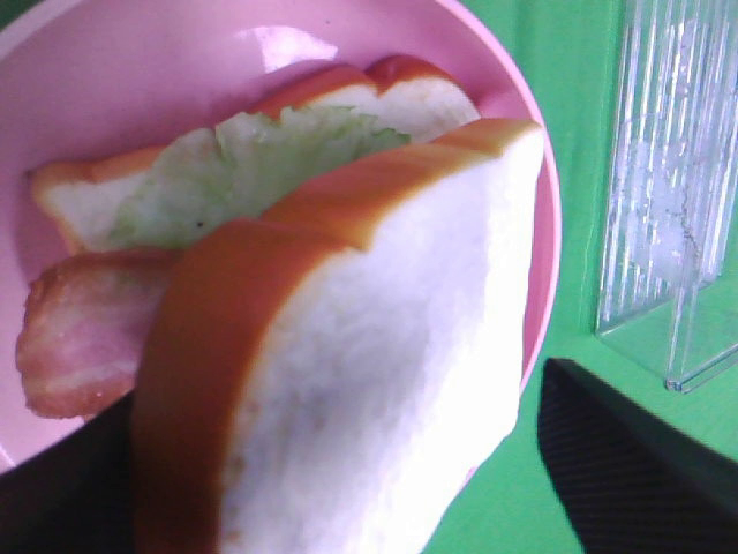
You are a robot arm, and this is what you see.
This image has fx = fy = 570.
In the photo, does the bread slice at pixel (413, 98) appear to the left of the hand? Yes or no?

no

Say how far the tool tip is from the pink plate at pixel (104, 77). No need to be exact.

about 4 inches

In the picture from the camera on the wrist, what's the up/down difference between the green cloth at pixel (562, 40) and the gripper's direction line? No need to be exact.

3 inches up

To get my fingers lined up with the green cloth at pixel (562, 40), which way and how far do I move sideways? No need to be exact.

3 inches right

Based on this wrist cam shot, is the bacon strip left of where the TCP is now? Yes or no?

yes

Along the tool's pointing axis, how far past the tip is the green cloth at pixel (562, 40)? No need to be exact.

about 6 inches

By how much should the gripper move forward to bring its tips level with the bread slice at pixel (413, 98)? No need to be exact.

about 3 inches

